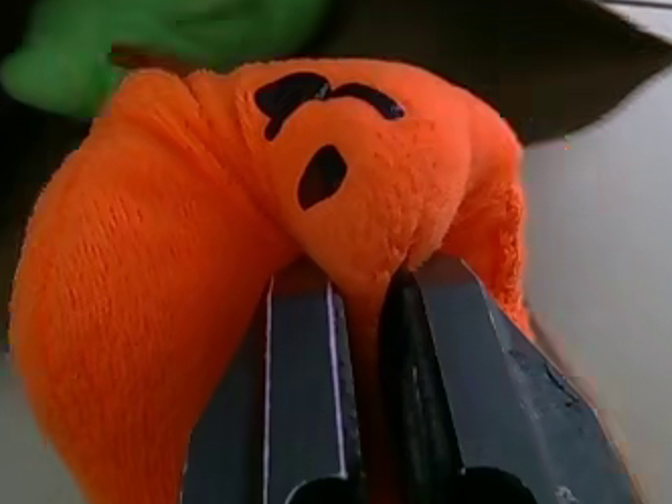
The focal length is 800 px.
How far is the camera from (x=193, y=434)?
6.9cm

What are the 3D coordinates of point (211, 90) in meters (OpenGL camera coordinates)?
(-0.018, 0.023, -0.113)

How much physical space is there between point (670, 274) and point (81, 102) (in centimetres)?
14.9

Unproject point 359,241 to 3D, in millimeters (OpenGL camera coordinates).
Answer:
(2, 1, -88)

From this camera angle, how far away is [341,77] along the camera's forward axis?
0.104 m

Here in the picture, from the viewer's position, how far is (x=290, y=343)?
0.076 meters

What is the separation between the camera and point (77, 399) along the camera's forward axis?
0.096 meters

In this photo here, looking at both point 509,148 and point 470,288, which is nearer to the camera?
point 470,288

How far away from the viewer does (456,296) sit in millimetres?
79

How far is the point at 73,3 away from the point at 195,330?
13.1 cm

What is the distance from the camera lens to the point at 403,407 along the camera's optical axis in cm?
7.5

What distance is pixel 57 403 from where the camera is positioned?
9.7cm

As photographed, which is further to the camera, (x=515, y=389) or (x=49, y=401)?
(x=49, y=401)

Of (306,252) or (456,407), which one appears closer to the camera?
(456,407)

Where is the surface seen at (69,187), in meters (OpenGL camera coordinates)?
(-0.037, 0.009, -0.109)

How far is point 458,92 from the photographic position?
0.359ft

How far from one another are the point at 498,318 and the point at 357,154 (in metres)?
0.027

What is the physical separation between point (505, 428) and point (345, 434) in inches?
0.50

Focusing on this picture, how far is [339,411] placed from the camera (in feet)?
0.223
